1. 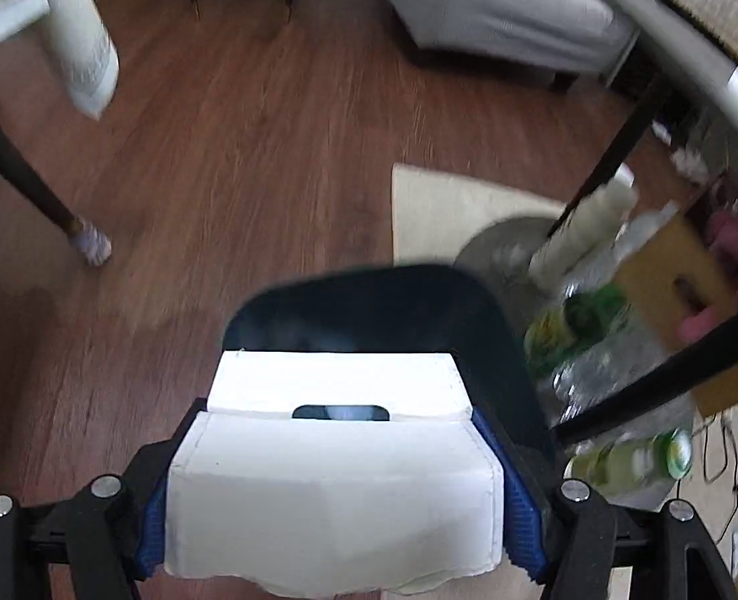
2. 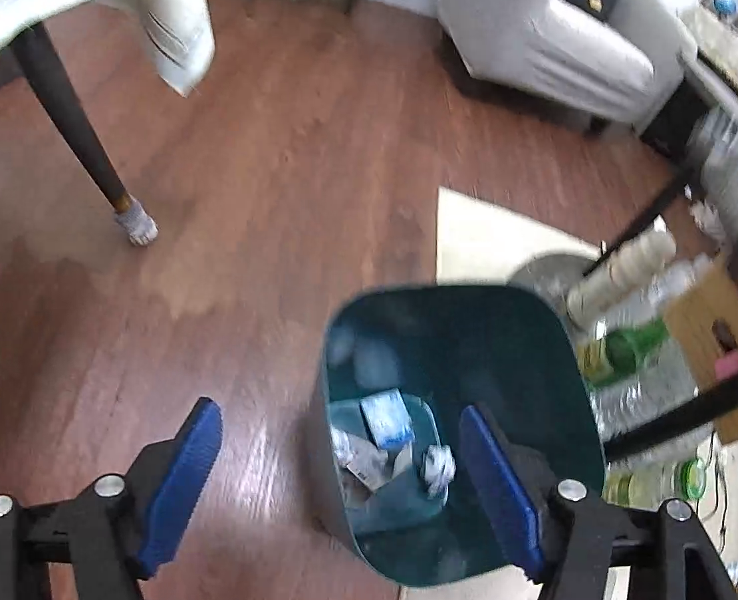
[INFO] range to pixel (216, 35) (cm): 94.7
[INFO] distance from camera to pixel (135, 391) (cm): 47.8
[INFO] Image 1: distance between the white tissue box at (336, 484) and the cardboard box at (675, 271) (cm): 27.6
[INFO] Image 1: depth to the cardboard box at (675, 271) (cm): 23.0
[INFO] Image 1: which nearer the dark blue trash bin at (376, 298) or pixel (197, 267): dark blue trash bin at (376, 298)
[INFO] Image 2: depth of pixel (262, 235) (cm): 65.0
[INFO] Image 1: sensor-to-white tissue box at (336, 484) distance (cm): 8.1
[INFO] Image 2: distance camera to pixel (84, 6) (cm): 95.7
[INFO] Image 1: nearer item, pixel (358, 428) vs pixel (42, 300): pixel (358, 428)
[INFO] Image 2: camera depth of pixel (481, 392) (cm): 47.3
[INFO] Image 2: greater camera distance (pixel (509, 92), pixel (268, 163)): pixel (509, 92)
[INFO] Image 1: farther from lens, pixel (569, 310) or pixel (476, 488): pixel (569, 310)
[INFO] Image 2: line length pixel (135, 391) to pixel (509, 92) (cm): 129.9
